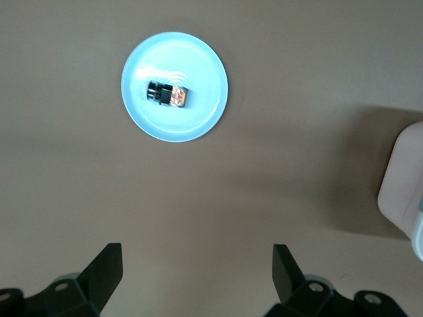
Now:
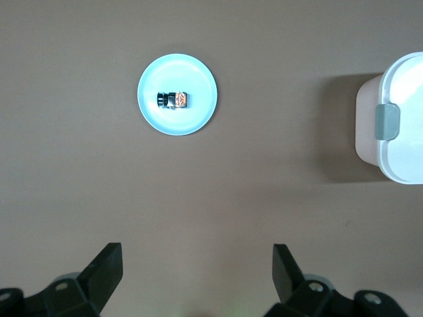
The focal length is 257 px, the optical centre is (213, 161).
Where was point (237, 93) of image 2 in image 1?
[252, 102]
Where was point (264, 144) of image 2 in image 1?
[271, 171]
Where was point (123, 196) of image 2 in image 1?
[87, 199]
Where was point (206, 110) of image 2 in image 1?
[209, 116]
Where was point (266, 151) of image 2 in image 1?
[271, 179]
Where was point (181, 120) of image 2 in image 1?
[174, 122]
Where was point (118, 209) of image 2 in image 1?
[78, 212]
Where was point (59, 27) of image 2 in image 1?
out of view
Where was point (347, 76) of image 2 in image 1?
[392, 110]
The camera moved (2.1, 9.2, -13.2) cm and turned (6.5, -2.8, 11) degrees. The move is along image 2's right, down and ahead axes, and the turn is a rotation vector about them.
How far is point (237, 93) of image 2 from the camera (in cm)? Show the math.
Match in image 1: (252, 102)
Lens distortion: small
With the camera's turn undone = (252, 102) rotated by (-6.5, 2.8, -11) degrees = (255, 124)
Shift in y = 124 - 93 = 31 px
Pixels from centre = 124 - 161 = -37 px
Depth = (focal length * move down - pixels from centre * move ahead) / shift = (257 * 9.2 - (-37) * (-13.2)) / 31 = (2364.4 - 488.4) / 31 = 1876 / 31 = 60.5 cm
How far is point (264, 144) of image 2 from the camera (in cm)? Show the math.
Match in image 1: (271, 171)
Lens distortion: small
With the camera's turn undone = (271, 171) rotated by (-6.5, 2.8, -11) degrees = (289, 188)
Shift in y = 188 - 144 = 44 px
Pixels from centre = 188 - 161 = 27 px
Depth = (focal length * move down - pixels from centre * move ahead) / shift = (257 * 9.2 - 27 * (-13.2)) / 44 = (2364.4 - (-356.4)) / 44 = 2720.8 / 44 = 61.8 cm
